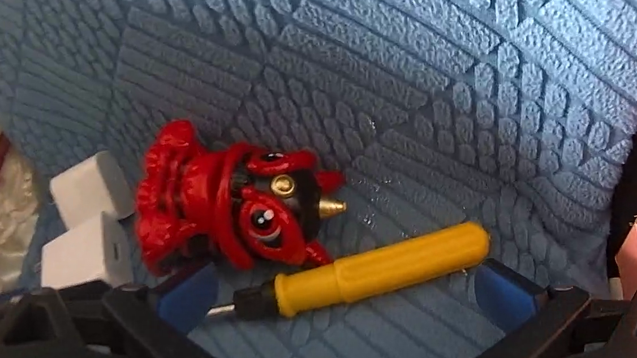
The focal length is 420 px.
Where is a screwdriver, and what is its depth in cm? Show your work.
Position in the image: (374, 266)
Edges: (344, 256), (356, 302)
Apparent size = √((356 - 344)² + (302 - 256)²) = 48 px
True size ≈ 2.0 cm
Distance = focal length × true size / apparent size = 420 × 2.0 / 48 = 17.5 cm
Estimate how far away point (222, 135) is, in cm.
19.3
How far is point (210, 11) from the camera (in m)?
0.141
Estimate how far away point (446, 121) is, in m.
0.154
